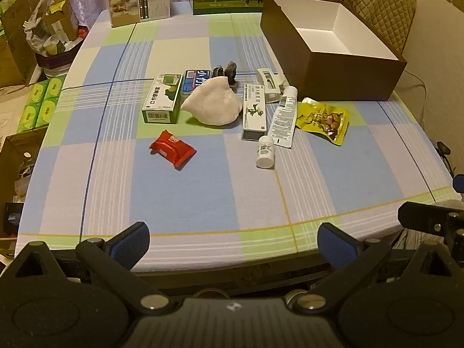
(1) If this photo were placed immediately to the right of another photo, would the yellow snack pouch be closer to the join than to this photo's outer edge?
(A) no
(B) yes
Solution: A
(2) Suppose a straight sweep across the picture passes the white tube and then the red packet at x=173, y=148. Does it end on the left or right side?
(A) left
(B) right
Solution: A
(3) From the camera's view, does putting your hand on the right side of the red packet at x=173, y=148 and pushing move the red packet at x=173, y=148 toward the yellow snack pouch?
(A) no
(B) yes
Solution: A
